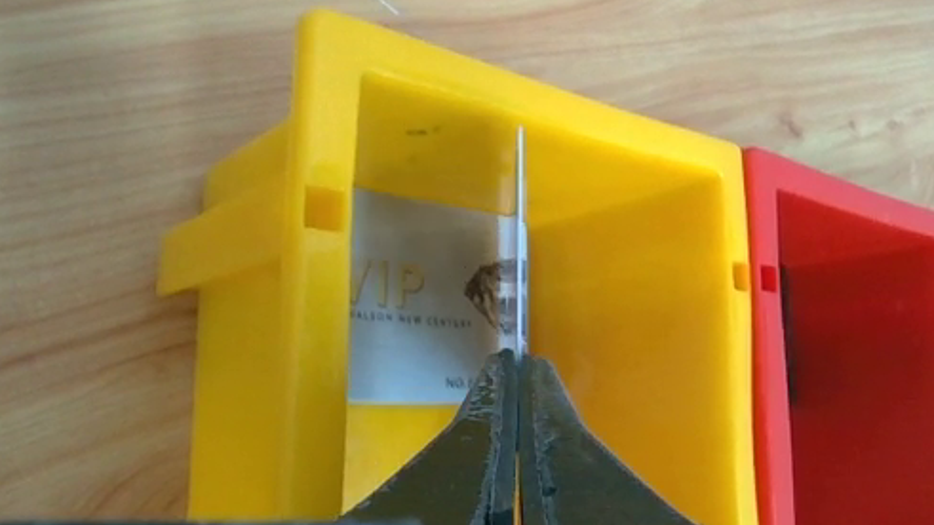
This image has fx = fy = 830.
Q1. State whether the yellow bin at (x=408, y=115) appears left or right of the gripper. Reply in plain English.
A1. Left, that's it.

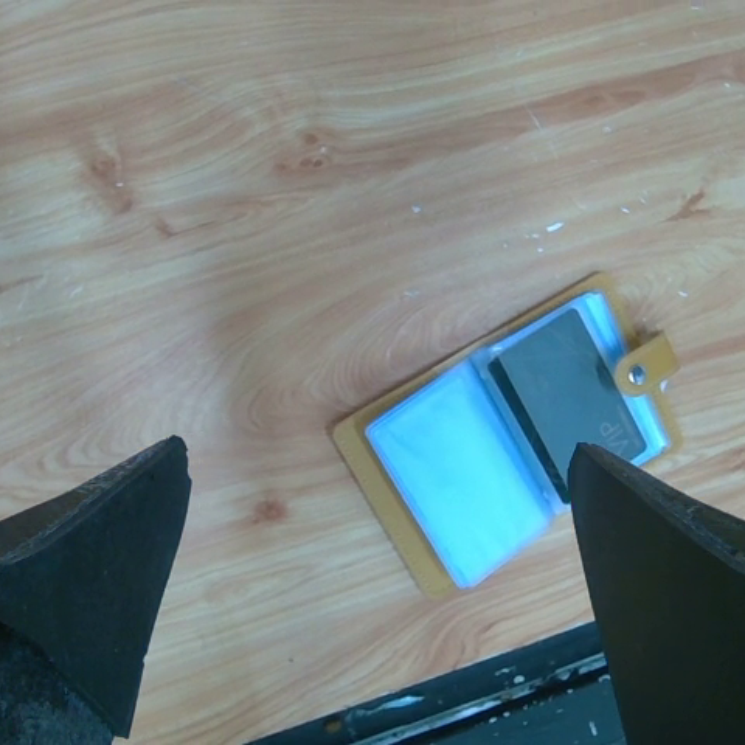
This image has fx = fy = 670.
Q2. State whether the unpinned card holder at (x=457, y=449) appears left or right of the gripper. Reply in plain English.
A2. Right, that's it.

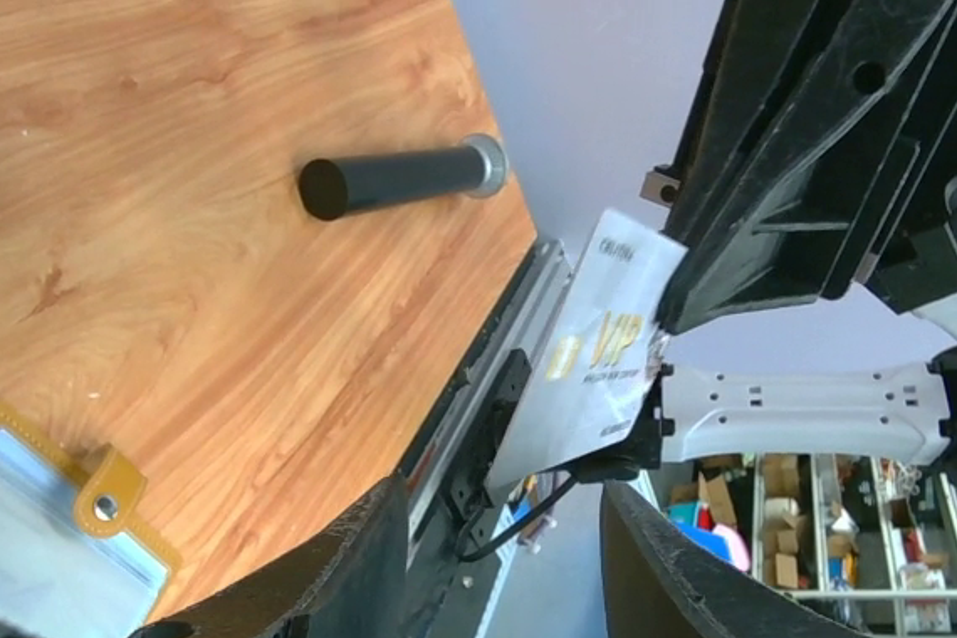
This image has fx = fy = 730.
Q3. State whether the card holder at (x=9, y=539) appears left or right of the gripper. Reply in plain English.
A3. Left, that's it.

